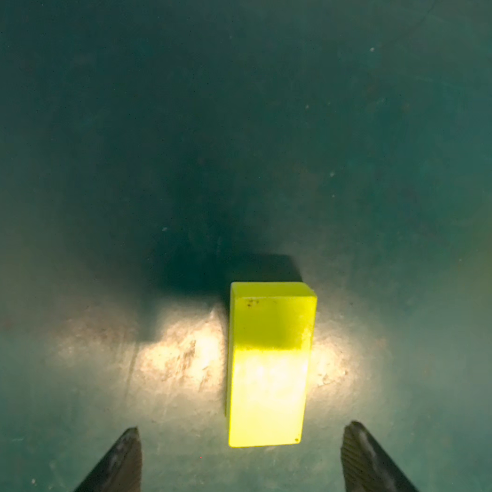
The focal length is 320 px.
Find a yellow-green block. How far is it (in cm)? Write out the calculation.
Position in the image: (273, 308)
Edges: (228, 362), (308, 366)
Span in pixels = sqrt((308 - 228)**2 + (366 - 362)**2) = 80 px
True span ~ 2.9 cm
Depth = focal length * true span / span in pixels = 320 * 2.9 / 80 = 11.6 cm
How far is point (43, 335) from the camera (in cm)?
11.6
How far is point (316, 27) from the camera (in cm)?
10.2
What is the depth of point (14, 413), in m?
0.122
